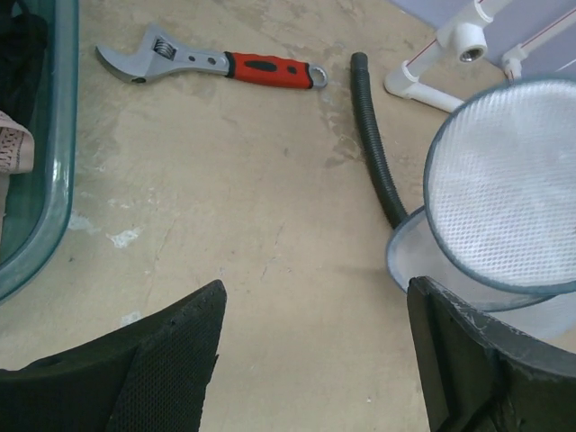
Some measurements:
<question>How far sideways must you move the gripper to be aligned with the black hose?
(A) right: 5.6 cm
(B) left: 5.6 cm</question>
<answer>(A) right: 5.6 cm</answer>
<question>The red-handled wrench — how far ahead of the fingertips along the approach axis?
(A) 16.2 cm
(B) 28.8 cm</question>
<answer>(B) 28.8 cm</answer>
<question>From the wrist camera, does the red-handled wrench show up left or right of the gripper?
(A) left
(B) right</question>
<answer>(A) left</answer>
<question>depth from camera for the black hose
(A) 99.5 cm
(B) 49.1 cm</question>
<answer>(B) 49.1 cm</answer>
